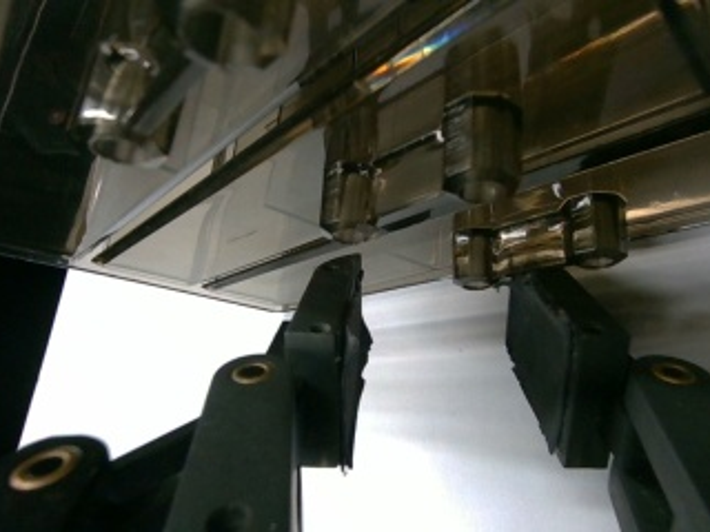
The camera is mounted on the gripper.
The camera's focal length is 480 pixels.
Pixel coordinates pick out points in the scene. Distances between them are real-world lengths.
point column 538, row 488 → point column 318, row 74 length: 4 inches.
lens-to-latch seen at column 535, row 236 distance: 3 inches.
point column 609, row 502/point column 420, row 23 farther from lens: Point column 609, row 502.
point column 538, row 488 depth: 4 inches.
distance camera to point column 318, row 74: 2 inches.
point column 262, row 300 z-depth: 7 inches.
estimated 3D distance, point column 262, row 300 to point column 293, row 198: 3 inches.
